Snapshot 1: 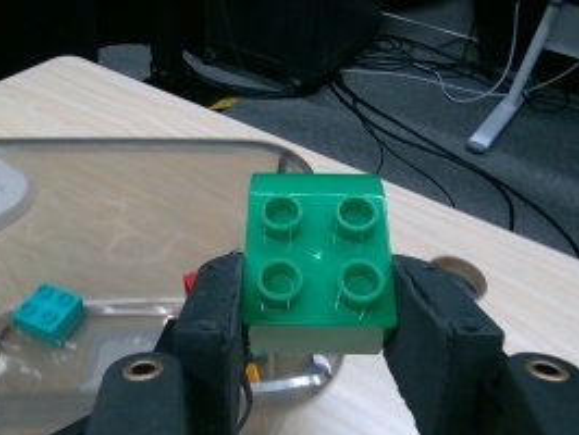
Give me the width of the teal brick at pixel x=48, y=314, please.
Approx. 3.8 cm
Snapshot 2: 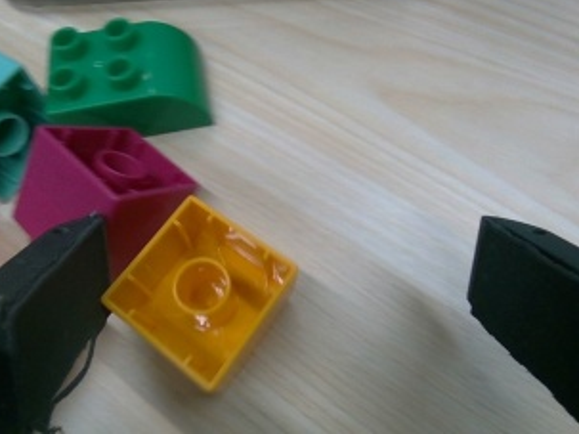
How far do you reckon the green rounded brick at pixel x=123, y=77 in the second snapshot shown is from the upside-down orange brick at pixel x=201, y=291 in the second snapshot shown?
Approx. 6.5 cm
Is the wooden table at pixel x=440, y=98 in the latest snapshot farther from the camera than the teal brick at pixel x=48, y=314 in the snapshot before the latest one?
No
